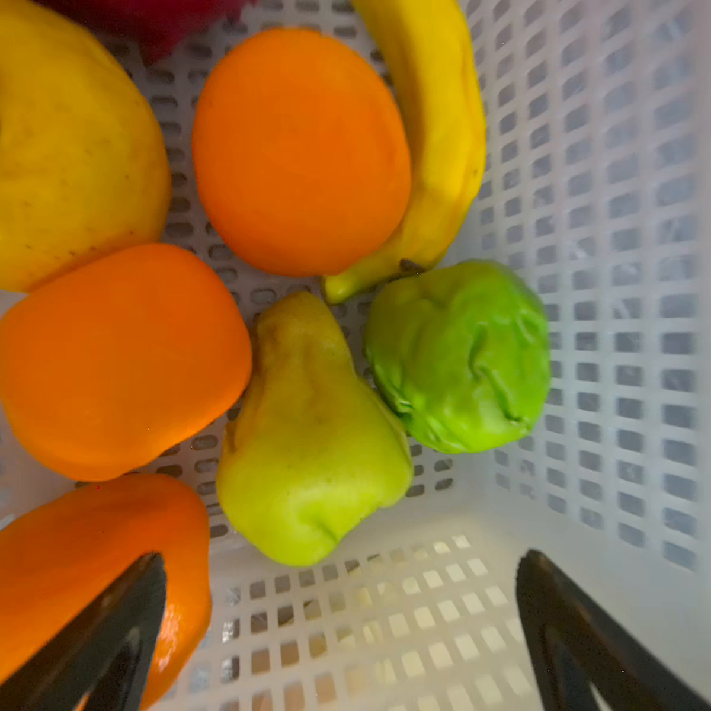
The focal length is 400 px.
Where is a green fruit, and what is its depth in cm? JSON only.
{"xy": [457, 342], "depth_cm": 12.6}
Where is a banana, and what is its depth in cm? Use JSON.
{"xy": [422, 35], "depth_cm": 15.0}
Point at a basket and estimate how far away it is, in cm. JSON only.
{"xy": [631, 201], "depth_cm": 12.7}
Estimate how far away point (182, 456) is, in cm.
17.4
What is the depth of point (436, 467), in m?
0.202
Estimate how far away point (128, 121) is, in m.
0.109
